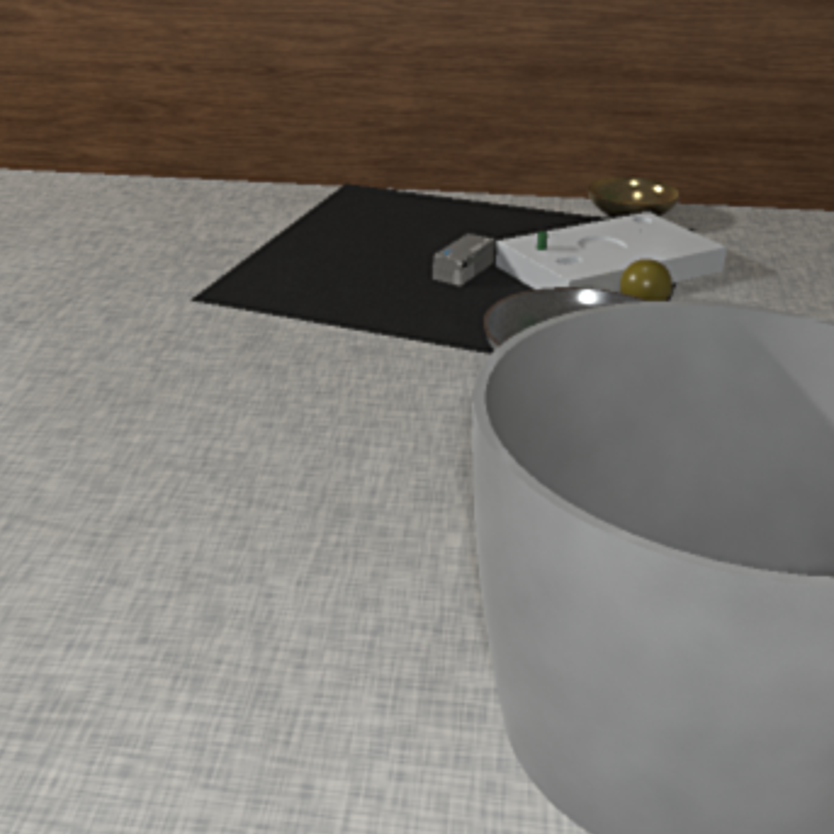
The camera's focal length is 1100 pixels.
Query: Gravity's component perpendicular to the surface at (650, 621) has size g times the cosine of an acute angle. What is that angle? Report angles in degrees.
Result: 86
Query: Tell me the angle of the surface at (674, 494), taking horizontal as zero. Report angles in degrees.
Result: 81
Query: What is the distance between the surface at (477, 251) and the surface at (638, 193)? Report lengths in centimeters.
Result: 27.3
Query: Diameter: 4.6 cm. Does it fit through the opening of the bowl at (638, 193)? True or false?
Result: True.
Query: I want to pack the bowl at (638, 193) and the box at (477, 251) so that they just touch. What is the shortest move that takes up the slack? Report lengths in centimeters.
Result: 15.9
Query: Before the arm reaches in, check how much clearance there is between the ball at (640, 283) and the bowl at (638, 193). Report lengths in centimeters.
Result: 16.7
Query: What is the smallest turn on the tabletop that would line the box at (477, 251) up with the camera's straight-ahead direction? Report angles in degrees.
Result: 29
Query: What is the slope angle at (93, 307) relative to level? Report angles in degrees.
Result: 0
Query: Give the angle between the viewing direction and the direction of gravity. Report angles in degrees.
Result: 60
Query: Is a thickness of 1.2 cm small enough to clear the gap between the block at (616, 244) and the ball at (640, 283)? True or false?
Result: False.
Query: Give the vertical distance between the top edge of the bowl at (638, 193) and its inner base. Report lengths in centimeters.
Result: 2.1
